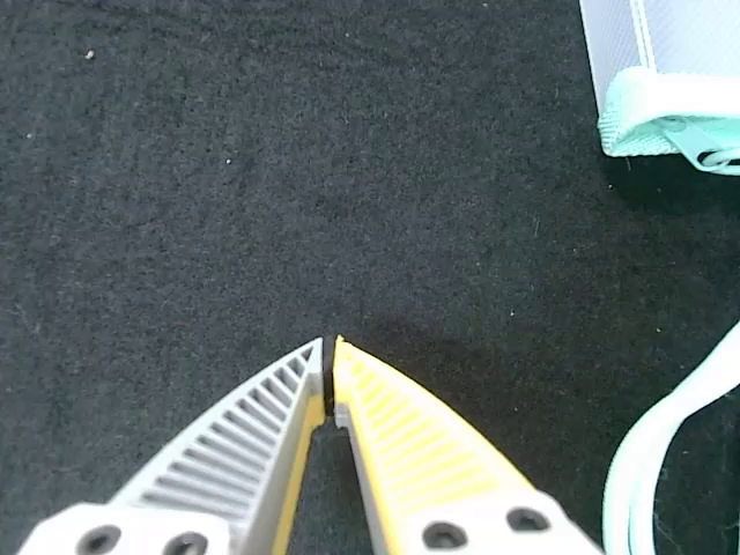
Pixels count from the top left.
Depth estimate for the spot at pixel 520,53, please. Its depth is about 210 mm.
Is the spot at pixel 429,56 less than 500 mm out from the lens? Yep
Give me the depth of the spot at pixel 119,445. 174 mm from the camera.
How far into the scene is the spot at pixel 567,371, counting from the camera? Maybe 182 mm.
